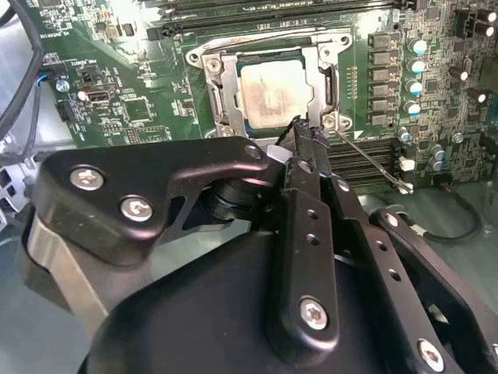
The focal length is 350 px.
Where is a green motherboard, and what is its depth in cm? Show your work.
Pixel: (144, 31)
Opposite edges: (45, 69), (482, 69)
Size in the image = 482 − 45 = 437 px
Real size ≈ 27.9 cm
Depth = focal length × real size ÷ size in the image = 350 × 27.9 ÷ 437 = 22.3 cm
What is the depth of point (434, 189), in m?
0.270
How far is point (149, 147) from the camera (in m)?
0.088
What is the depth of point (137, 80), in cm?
22.1
